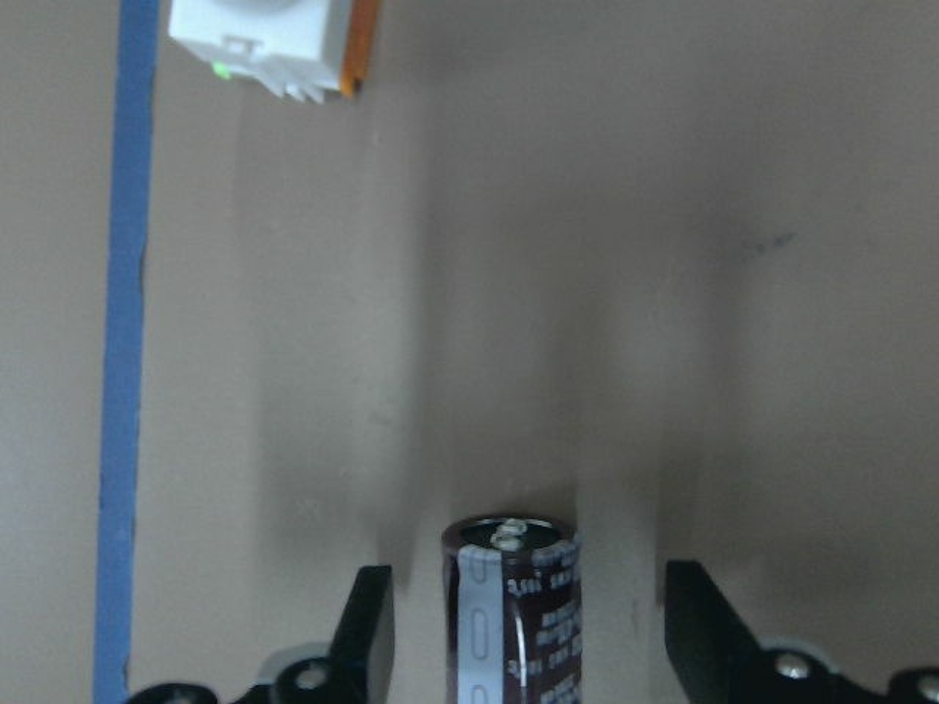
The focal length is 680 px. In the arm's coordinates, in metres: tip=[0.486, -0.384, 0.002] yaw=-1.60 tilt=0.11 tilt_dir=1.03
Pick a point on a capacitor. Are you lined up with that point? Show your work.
Capacitor: pixel (509, 565)
Where the gripper would land: (526, 597)
Error right in the picture: about -0.002 m
Error up in the picture: about 0.017 m
Picture right, in the arm's axes = (cos(yaw), sin(yaw)) = (cos(-1.60), sin(-1.60)) = (-0.029, -1.000)
Picture up, in the arm's axes = (-sin(yaw), cos(yaw)) = (1.000, -0.029)
Move = error right * picture right + error up * picture up = -0.002 * (-0.029, -1.000) + 0.017 * (1.000, -0.029) = (0.017, 0.002) m
New position = tip + move = (0.486, -0.384) + (0.017, 0.002) = (0.503, -0.382) m
Length of the move = sqrt(0.017^2 + 0.002^2) = 0.017 m
Lined up (within 0.02 m)? 0.017 < 0.02, so yes
